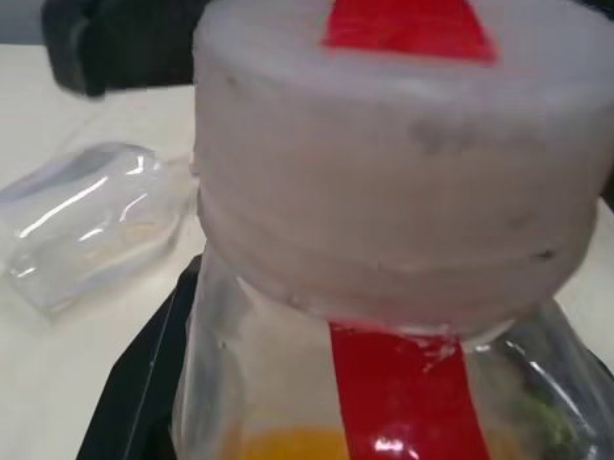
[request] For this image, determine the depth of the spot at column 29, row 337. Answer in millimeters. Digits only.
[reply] 250
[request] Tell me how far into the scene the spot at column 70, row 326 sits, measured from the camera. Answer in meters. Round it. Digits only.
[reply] 0.25
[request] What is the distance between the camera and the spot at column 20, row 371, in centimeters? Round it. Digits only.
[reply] 23
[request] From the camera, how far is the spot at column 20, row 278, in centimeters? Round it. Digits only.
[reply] 28
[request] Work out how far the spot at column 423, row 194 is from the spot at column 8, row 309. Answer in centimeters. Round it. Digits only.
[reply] 26
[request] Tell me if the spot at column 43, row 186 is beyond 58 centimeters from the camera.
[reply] No.
